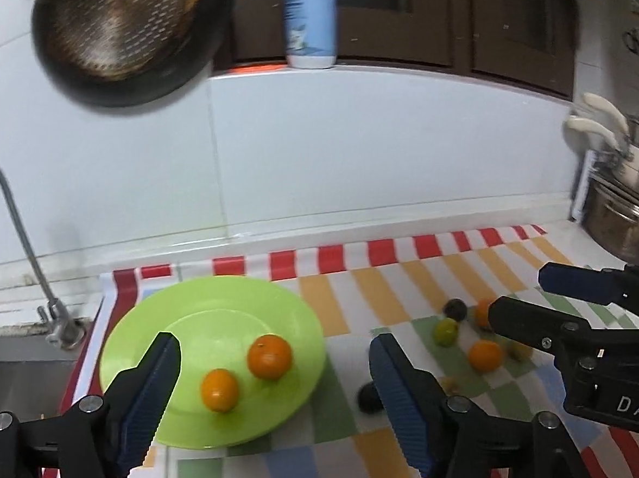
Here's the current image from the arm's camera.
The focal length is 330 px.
The breadth of the small orange at (271, 357) is about 3.8 centimeters.
The camera is separated from the smaller orange at (485, 354) by 25.6 centimeters.
From the viewpoint of this photo, the small orange at (271, 357) is 26.7 centimeters away.
